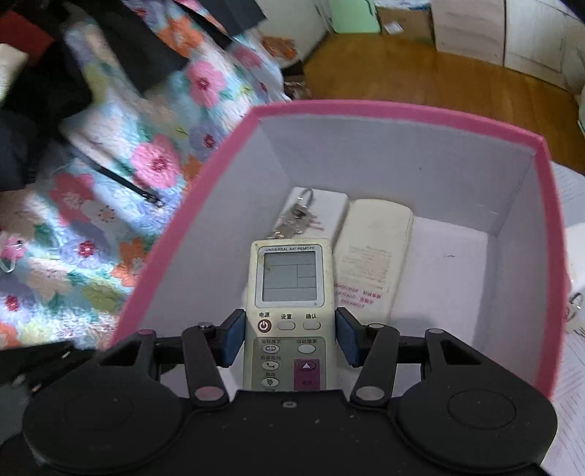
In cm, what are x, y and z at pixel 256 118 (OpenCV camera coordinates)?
(-2.5, -10.2, 18.7)

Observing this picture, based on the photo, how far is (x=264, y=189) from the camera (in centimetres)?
21.9

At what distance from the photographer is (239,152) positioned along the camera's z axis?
0.184 meters

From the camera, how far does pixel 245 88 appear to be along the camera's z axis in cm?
79.8

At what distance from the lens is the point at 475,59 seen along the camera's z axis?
41.58 inches

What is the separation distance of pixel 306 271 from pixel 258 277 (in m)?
0.026

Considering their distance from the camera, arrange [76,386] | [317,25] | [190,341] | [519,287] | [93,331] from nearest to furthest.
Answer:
[76,386]
[190,341]
[519,287]
[93,331]
[317,25]

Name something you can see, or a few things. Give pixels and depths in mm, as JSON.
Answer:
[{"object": "pink box", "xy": [402, 110], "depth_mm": 134}]

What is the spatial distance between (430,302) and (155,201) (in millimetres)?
738

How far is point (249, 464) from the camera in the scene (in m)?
0.038

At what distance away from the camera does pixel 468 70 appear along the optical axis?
3.431 ft

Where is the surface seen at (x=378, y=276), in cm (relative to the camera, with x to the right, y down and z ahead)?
(6.4, 1.6, 18.7)

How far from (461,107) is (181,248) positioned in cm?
139.7

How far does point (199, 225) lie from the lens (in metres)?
0.170

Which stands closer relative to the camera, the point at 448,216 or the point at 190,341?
the point at 190,341

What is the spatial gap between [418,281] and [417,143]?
0.101 meters

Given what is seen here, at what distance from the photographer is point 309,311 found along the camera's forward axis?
12.8 cm
